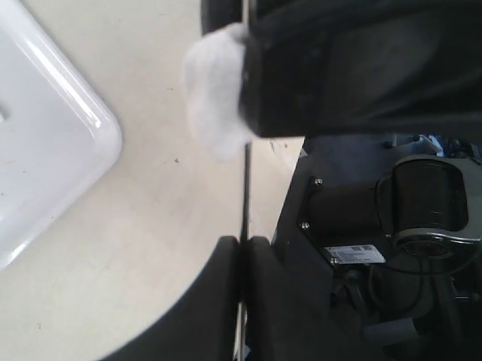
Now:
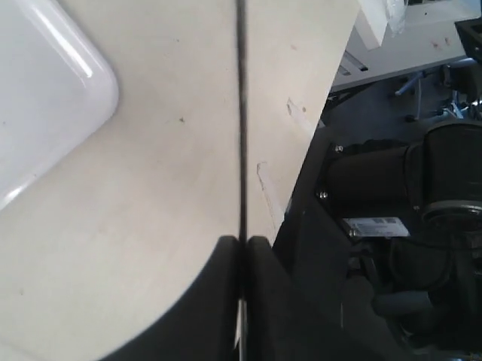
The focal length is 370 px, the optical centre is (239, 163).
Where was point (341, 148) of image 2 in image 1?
[320, 181]
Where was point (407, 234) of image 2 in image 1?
[382, 260]
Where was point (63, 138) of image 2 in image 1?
[74, 182]
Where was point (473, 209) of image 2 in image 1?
[436, 236]
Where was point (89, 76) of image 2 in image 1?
[97, 126]
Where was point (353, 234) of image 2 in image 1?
[334, 262]
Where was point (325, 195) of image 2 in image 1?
[307, 226]
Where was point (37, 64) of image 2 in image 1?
[52, 118]
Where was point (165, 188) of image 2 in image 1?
[162, 224]
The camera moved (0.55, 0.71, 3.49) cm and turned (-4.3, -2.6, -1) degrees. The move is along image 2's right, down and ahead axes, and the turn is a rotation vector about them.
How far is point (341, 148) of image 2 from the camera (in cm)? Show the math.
In image 1: (320, 181)
Lens distortion: small
Without the rotation = (320, 181) rotated by (4.3, 2.6, 1) degrees = (338, 155)
Parallax in y = 155 - 148 = 7 px, too small to triangulate
Estimated depth ≈ 44.2 cm
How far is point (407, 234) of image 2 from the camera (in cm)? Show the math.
In image 1: (382, 260)
Lens distortion: small
Without the rotation = (382, 260) rotated by (4.3, 2.6, 1) degrees = (398, 235)
Parallax in x = 398 - 407 = -9 px, too small to triangulate
Estimated depth ≈ 40.3 cm
